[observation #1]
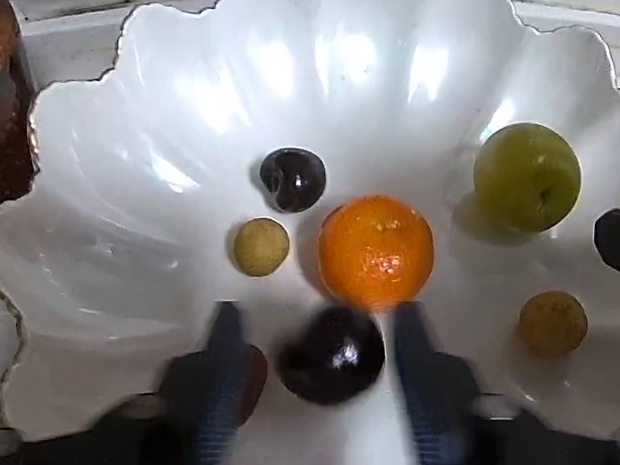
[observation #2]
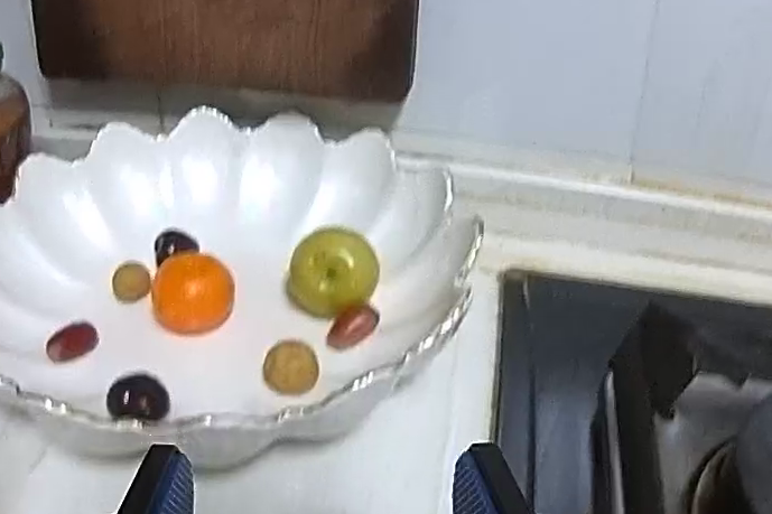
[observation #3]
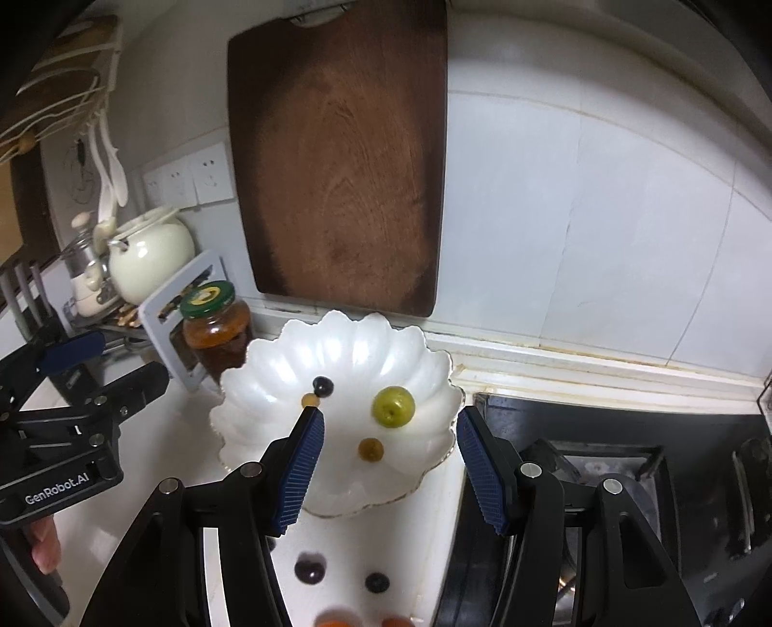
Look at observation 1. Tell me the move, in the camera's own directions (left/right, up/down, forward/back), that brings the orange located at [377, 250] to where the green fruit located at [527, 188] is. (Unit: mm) Right: 64 mm, up: 22 mm and forward: 15 mm.
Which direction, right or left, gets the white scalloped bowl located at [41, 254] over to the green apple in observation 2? Right.
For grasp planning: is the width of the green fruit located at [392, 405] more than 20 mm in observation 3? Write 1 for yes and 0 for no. 1
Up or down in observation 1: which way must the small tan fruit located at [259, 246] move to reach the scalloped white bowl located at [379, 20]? Up.
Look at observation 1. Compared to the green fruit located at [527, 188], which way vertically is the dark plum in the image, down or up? Down.
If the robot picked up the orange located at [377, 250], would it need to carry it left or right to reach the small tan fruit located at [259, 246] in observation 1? Left.
